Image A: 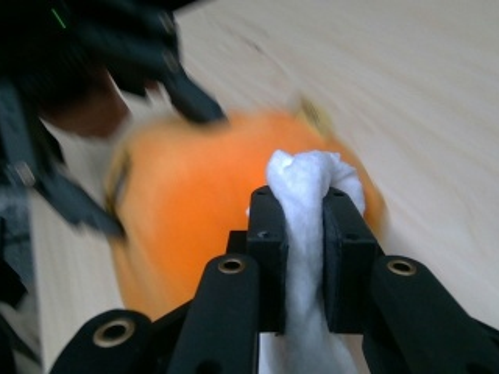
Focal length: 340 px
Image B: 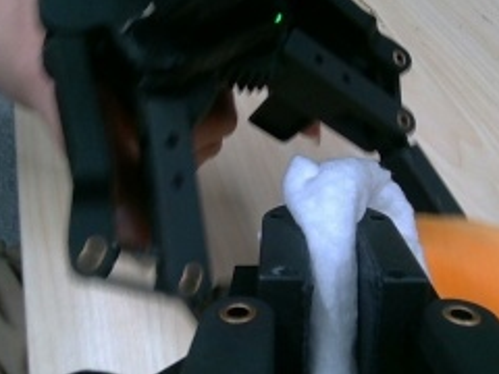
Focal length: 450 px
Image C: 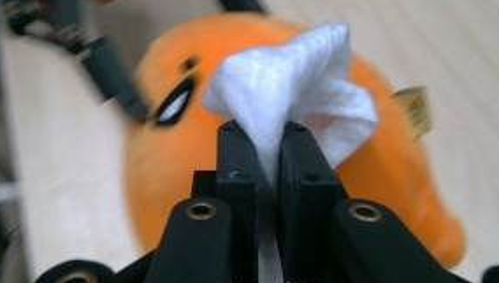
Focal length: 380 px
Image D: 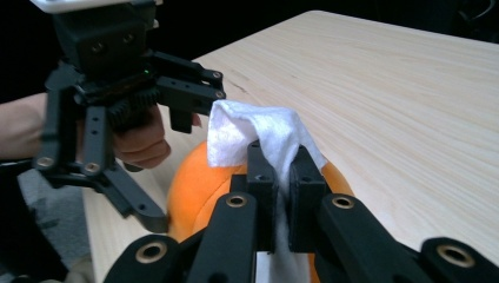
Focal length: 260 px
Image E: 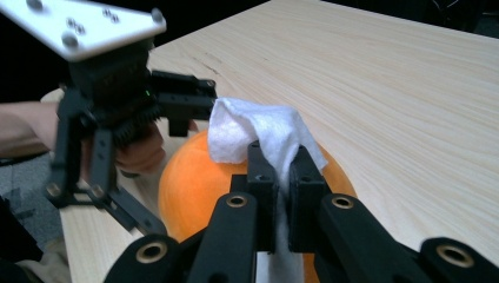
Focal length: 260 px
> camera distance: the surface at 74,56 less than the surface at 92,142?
yep
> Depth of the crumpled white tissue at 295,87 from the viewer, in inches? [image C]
3.9 inches or so.
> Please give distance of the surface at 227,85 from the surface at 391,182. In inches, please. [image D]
Approximately 11.6 inches.
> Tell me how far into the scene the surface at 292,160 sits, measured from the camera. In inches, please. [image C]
The depth is 3.3 inches.
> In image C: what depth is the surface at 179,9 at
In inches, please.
Close to 11.0 inches.
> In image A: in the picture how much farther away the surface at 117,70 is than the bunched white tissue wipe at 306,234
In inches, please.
The gap is 3.2 inches.
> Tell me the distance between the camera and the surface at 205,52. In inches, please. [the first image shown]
It's roughly 15.6 inches from the lens.
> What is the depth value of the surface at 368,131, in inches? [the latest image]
Close to 11.2 inches.
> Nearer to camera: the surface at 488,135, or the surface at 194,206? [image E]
The surface at 194,206 is closest.
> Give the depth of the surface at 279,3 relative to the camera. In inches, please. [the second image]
Depth: 5.1 inches.
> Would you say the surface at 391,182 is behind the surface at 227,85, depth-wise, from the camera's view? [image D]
nope
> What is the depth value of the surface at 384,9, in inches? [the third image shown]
The camera is 11.3 inches from the surface at 384,9.
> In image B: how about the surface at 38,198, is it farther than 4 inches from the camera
yep
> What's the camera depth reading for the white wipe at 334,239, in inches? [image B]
It's 3.3 inches away.
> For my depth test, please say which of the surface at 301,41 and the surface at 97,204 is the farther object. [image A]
The surface at 301,41, by depth.
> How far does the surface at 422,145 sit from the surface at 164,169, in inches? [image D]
11.5 inches
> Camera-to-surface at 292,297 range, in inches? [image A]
The depth is 3.2 inches.
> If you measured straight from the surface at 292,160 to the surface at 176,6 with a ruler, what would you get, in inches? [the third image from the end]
Around 9.2 inches, point to point.
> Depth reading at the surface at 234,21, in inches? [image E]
Roughly 22.6 inches.
